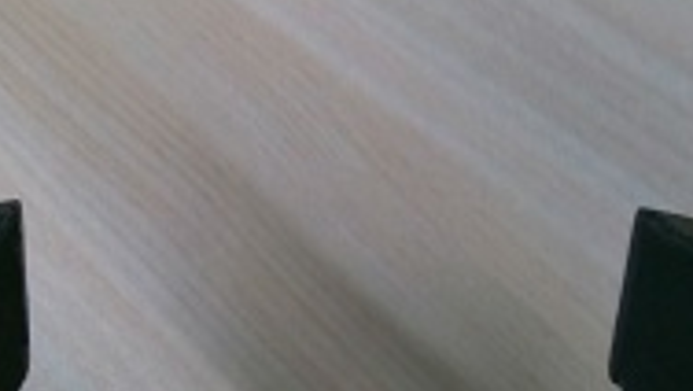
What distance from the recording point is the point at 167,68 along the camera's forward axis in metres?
0.14

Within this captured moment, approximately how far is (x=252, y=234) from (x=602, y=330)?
58mm

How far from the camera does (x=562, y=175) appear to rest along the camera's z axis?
0.14 metres

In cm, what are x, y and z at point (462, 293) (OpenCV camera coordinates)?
(1.8, 1.6, 13.5)

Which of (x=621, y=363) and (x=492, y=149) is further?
(x=492, y=149)

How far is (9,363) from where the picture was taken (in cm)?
8.5

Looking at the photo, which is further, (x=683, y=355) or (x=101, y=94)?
(x=101, y=94)

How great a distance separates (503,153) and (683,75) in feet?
0.10

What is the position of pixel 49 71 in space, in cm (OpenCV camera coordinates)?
(-5.6, -2.3, 14.5)

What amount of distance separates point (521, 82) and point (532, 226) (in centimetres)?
2.4

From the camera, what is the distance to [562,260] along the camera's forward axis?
0.442 ft

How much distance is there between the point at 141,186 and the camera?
14.1 cm

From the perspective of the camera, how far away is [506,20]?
5.56 inches

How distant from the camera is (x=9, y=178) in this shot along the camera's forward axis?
0.14m

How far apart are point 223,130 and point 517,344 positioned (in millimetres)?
61

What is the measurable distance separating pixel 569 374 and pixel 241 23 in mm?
81

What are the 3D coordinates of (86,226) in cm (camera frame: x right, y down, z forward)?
(-4.7, 0.6, 14.0)

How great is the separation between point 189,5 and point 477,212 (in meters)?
0.06

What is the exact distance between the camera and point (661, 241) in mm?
91

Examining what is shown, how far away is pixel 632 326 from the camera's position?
9.7 centimetres

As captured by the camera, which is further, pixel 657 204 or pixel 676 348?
pixel 657 204
